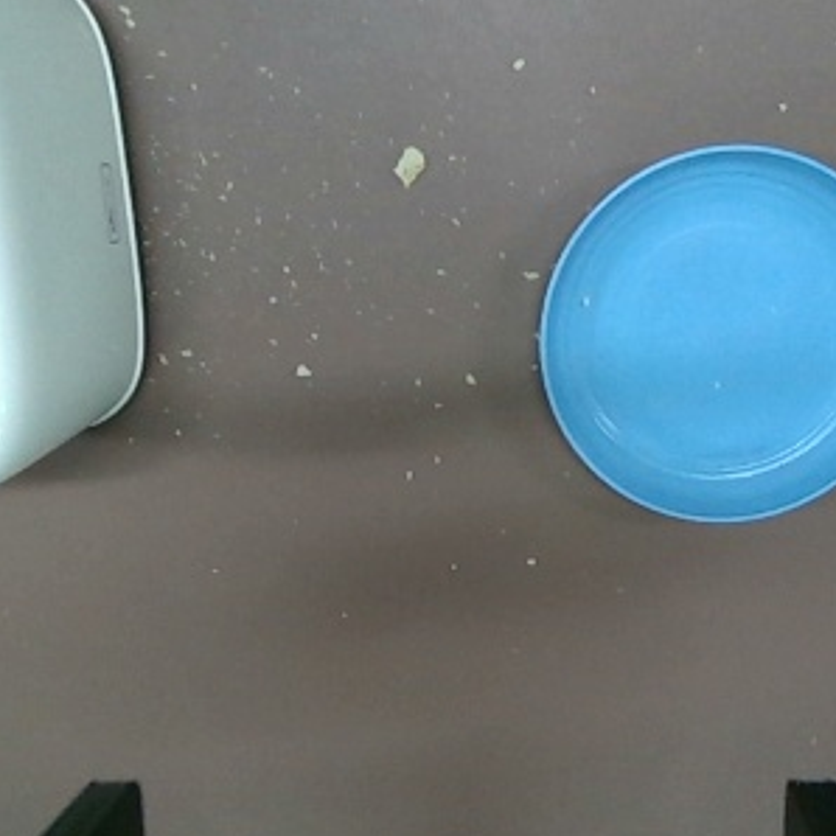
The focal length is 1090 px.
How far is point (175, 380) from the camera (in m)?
0.581
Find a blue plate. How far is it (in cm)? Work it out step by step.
Pixel: (730, 324)
Edges: (729, 147), (729, 520)
Size in the image = 520 − 147 = 373 px
Real size ≈ 19.9 cm
Distance = focal length × real size ÷ size in the image = 1090 × 19.9 ÷ 373 = 58.2 cm
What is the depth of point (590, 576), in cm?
61.6
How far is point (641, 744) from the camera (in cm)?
64.2
